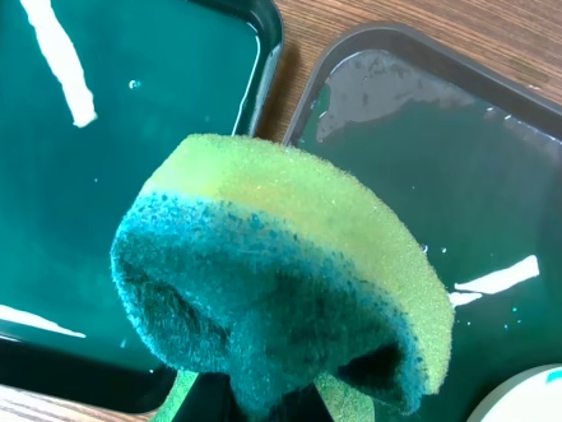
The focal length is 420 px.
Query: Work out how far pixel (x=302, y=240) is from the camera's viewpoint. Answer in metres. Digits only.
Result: 0.067
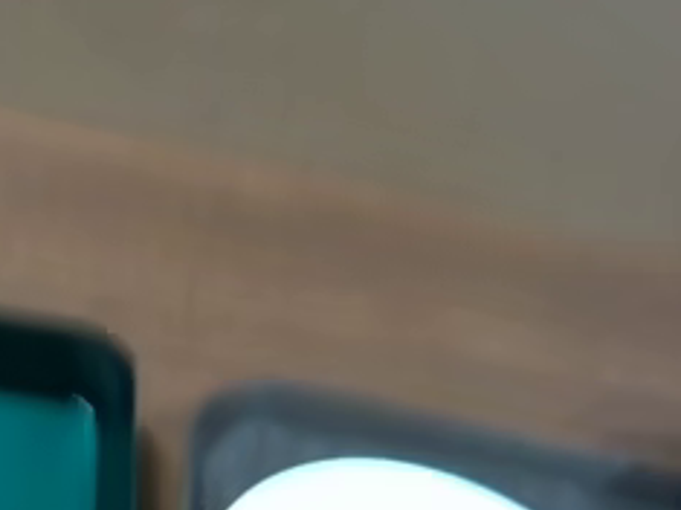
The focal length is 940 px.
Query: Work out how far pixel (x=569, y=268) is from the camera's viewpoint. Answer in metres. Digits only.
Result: 0.665
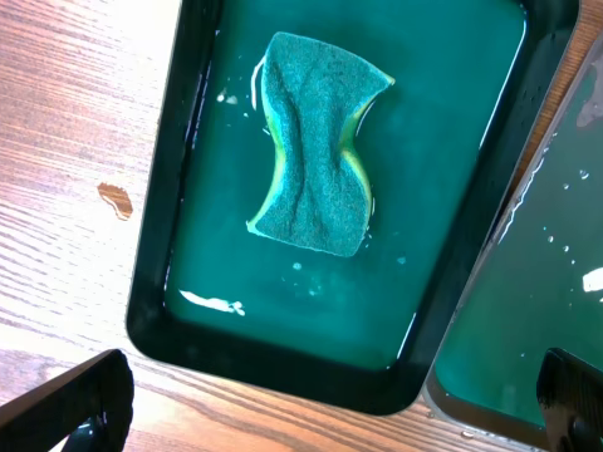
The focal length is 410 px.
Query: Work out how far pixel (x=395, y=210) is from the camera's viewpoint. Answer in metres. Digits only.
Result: 0.256
